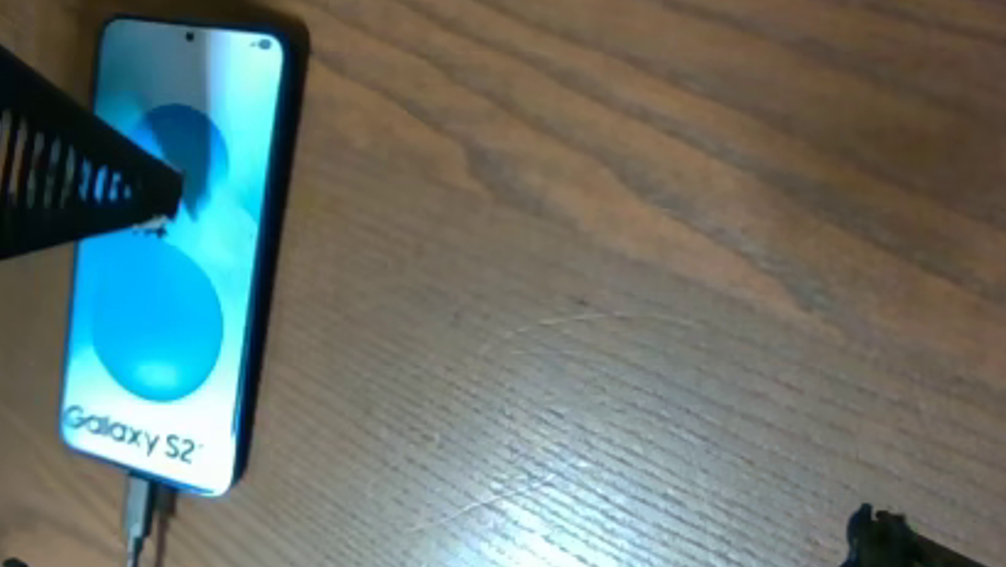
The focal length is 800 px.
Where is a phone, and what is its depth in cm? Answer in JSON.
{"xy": [195, 79], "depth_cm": 26.2}
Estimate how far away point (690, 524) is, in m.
0.203
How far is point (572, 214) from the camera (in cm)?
21.4
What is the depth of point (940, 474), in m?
0.175
